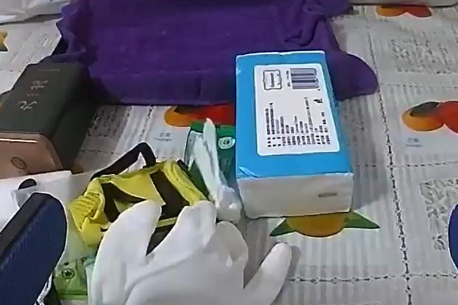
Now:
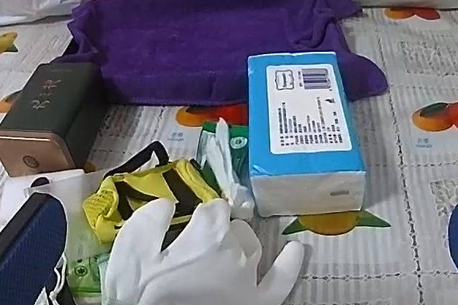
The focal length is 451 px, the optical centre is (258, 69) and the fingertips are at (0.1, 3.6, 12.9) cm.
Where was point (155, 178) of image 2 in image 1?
[142, 179]
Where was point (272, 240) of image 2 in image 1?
[259, 242]
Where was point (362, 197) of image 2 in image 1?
[350, 198]
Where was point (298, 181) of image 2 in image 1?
[286, 182]
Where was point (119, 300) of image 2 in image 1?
[105, 303]
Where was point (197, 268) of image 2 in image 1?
[183, 271]
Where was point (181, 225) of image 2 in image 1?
[166, 228]
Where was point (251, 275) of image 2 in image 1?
[237, 278]
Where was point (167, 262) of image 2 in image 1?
[152, 265]
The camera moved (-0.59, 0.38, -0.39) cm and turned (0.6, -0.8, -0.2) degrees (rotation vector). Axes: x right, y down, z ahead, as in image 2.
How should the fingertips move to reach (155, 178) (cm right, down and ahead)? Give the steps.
Same point in image 1: (142, 179)
Lens distortion: small
Without the rotation = (142, 179) rotated by (-0.6, 0.8, 0.2) degrees = (148, 183)
Parallax in x = 148 - 155 = -7 px, too small to triangulate
Depth: about 37.5 cm
Right of the camera: about -8.9 cm
Down from the camera: about 9.4 cm
Offset = (right, down, depth) - fingertips = (-8.9, 9.4, 37.5) - (0.1, 3.6, 12.9) = (-9.0, 5.8, 24.6) cm
Between the fingers? no
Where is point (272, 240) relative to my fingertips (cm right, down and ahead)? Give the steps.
Same point in image 1: (259, 242)
Lens distortion: small
Without the rotation = (259, 242) rotated by (-0.6, 0.8, 0.2) degrees = (265, 247)
Parallax in x = 265 - 272 = -7 px, too small to triangulate
Depth: about 34.4 cm
Right of the camera: about 1.1 cm
Down from the camera: about 13.7 cm
Offset = (right, down, depth) - fingertips = (1.1, 13.7, 34.4) - (0.1, 3.6, 12.9) = (1.0, 10.1, 21.5) cm
Between the fingers? no
